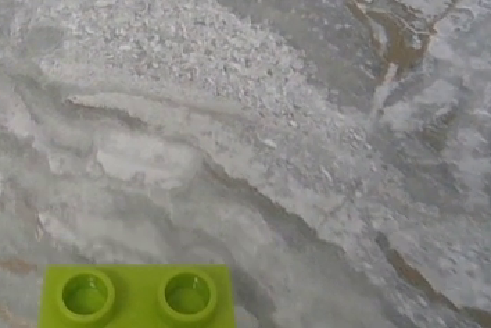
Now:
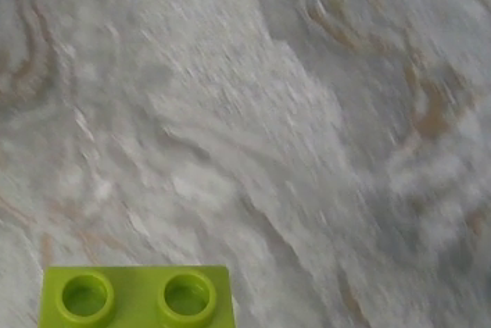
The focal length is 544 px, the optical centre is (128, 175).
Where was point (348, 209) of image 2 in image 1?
[353, 156]
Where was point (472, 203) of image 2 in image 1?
[489, 127]
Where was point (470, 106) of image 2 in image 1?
[432, 31]
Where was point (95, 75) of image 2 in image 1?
out of view
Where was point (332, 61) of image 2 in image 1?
[263, 5]
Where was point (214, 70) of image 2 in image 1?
[120, 25]
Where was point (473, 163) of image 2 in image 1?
[466, 85]
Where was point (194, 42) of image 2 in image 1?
[86, 0]
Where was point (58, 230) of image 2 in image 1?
out of view
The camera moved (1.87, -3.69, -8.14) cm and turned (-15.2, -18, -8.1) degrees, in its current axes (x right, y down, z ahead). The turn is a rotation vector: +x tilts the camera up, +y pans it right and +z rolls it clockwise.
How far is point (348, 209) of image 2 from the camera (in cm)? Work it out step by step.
In image 1: (353, 156)
Lens distortion: small
Without the rotation = (353, 156) rotated by (15.2, 18, 8.1) degrees = (622, 41)
Shift in x = 622 − 348 = 274 px
Pixels from centre = 622 − 128 = 494 px
Depth = (focal length × move right − pixels from centre × move ahead) / shift = (544 × 1.87 − 494 × (-8.14)) / 274 = (1017.28 − (-4021.16)) / 274 = 5038.44 / 274 = 18.4 cm
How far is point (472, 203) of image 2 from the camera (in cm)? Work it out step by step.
In image 1: (489, 127)
Lens distortion: too large to triangulate
Depth ≈ 17.7 cm
